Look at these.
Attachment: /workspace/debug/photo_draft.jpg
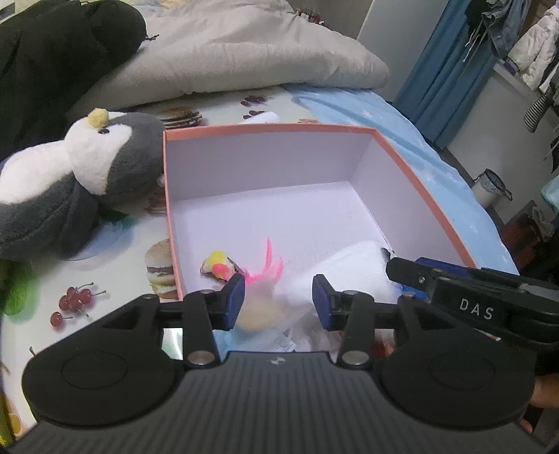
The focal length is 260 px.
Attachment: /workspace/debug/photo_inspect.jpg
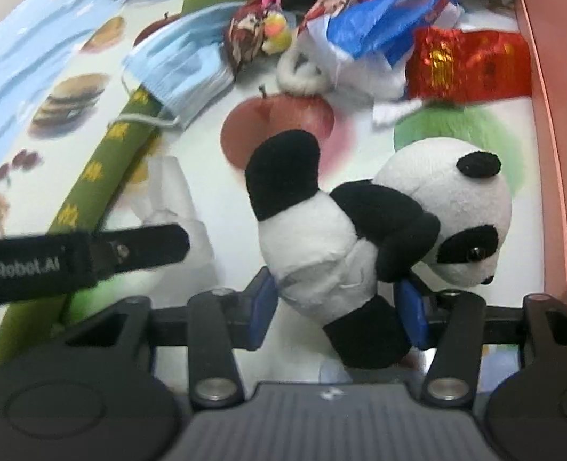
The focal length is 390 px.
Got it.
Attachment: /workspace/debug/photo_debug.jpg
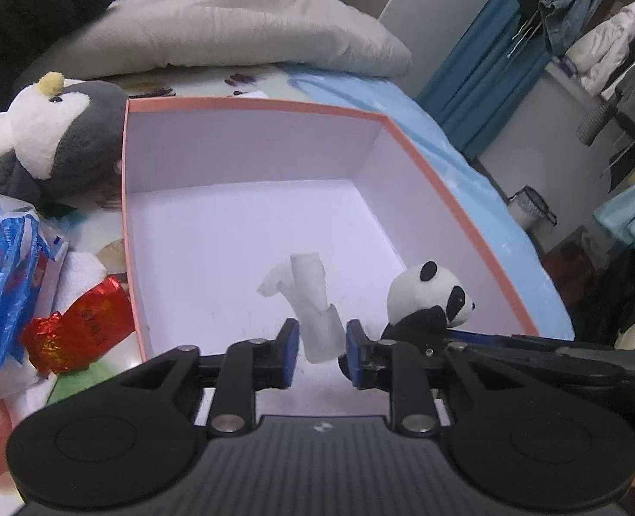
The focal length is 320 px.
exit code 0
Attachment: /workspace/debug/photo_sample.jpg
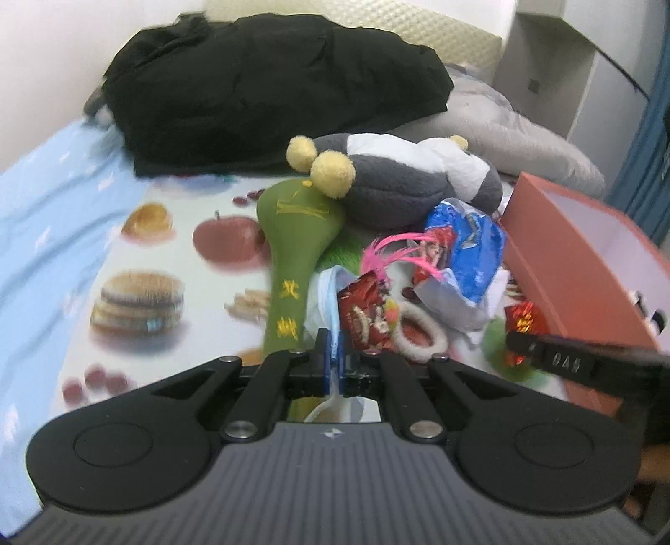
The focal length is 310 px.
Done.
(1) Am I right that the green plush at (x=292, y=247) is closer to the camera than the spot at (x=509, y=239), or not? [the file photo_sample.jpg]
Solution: yes
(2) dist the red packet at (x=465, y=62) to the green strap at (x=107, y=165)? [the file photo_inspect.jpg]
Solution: roughly 26cm
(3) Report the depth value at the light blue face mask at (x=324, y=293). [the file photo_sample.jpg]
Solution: roughly 17cm
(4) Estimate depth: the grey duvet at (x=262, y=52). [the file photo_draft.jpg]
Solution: roughly 48cm
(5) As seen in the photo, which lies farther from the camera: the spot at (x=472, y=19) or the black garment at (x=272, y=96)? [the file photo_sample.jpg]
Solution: the spot at (x=472, y=19)
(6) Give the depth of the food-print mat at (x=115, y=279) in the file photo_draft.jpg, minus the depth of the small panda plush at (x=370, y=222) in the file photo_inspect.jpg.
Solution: 14cm
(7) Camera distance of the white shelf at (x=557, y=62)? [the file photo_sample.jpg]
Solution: roughly 139cm
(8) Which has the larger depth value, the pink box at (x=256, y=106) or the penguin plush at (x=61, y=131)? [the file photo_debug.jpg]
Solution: the pink box
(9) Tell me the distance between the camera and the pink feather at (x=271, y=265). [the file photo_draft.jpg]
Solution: roughly 33cm
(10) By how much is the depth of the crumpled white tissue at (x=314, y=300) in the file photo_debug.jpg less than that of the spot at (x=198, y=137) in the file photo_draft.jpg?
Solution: 11cm
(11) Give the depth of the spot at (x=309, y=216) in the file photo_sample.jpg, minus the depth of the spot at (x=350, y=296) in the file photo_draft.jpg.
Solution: 21cm
